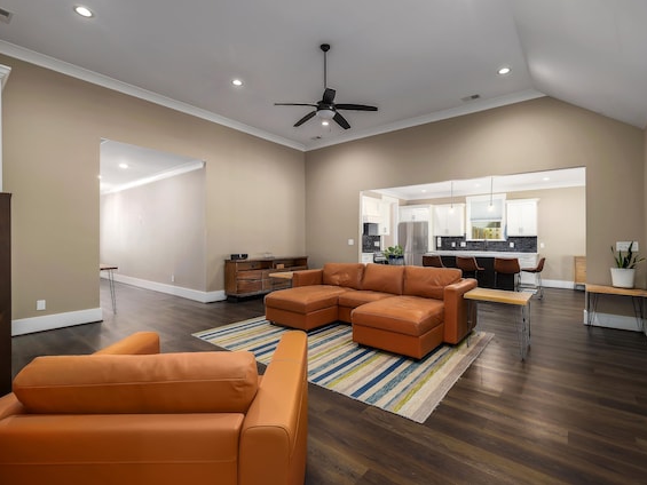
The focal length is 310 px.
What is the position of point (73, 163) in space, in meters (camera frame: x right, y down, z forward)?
(-3.47, -1.11, 4.55)

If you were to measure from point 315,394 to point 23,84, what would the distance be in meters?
5.15

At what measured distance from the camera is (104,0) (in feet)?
10.5

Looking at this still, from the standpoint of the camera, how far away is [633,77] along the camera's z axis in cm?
298

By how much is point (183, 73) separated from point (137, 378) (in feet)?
15.5

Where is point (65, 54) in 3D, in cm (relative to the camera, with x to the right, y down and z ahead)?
(-329, -242, 418)

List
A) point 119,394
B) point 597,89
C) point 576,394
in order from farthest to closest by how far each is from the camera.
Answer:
point 597,89 > point 576,394 > point 119,394

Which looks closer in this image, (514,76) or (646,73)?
(646,73)

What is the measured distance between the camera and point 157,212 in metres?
7.66

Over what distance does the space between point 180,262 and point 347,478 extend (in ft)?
20.1

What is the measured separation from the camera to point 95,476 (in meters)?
1.05

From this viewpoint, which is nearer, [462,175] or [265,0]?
[265,0]

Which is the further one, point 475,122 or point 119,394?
point 475,122

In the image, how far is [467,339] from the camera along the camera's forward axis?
364cm

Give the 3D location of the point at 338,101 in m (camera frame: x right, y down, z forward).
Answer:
(0.27, -2.41, 5.33)

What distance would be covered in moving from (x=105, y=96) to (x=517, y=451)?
20.6 feet

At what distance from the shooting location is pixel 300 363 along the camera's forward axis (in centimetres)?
148

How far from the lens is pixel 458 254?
26.6 feet

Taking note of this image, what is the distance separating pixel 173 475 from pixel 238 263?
5.19 metres

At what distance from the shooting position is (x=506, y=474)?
63.6 inches

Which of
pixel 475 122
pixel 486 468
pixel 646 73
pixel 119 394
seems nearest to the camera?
pixel 119 394

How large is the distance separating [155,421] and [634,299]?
17.8 feet

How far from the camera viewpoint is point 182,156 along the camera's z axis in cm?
572
